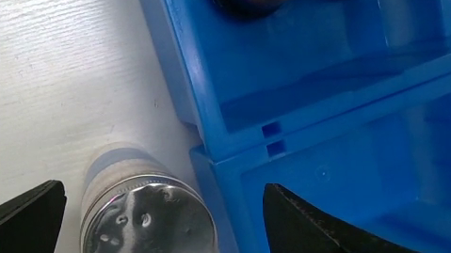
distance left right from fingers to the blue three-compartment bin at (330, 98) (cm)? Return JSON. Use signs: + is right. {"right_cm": 9.2}
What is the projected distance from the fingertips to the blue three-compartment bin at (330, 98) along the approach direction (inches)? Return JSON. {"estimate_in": 2.8}
